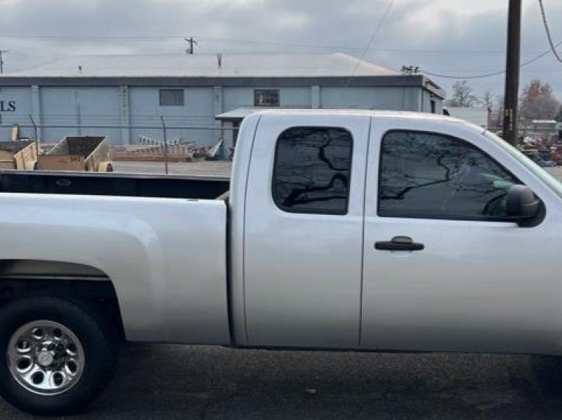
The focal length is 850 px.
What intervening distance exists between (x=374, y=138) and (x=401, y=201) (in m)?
0.43

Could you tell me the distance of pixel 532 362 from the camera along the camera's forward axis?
6.60 meters

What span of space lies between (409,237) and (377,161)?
0.52 m

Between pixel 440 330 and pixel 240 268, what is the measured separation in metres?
1.29

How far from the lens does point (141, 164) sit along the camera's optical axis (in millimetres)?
32293

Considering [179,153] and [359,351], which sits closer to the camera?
[359,351]

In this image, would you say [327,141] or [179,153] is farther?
[179,153]

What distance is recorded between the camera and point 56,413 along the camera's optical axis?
18.0 feet

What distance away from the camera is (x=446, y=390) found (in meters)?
5.95

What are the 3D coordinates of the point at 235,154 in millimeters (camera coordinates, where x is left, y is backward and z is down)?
(285, -5382, -342)

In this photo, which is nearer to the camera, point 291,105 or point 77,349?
point 77,349

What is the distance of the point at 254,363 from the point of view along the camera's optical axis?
6686mm

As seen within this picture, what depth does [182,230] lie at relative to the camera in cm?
516

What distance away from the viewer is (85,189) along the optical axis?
23.7ft

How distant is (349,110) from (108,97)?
3894 cm

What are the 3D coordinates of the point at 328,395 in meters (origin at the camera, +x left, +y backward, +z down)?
(-0.33, -5.90, 1.31)

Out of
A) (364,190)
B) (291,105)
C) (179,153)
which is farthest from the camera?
(291,105)

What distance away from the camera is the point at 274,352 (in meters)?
6.94

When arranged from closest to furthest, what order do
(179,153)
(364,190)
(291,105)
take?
(364,190) < (179,153) < (291,105)

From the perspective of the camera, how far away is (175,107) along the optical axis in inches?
1712

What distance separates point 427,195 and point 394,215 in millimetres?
244

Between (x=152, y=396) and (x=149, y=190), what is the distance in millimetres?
1937

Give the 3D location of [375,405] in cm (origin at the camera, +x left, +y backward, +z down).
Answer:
(-64, -566, 133)
